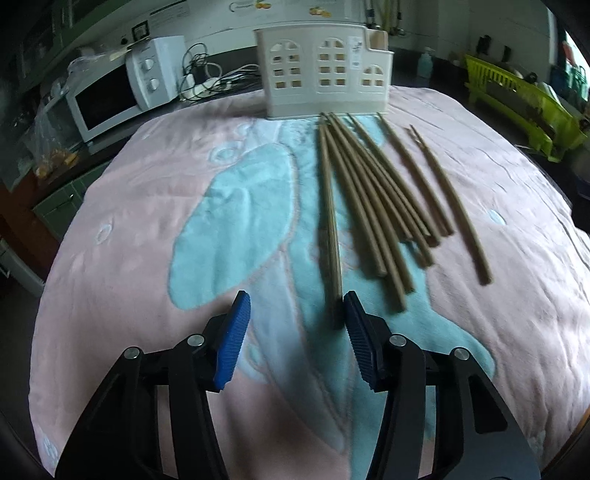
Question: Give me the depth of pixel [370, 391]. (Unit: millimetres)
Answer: 94 millimetres

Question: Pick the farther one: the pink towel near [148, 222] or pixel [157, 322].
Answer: the pink towel near [148, 222]

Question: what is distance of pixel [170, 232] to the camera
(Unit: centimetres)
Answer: 17.1 centimetres

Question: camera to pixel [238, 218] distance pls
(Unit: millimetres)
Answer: 175 millimetres

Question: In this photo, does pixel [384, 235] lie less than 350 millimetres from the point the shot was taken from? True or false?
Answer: true

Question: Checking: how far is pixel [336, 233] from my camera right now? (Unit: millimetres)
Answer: 157 millimetres

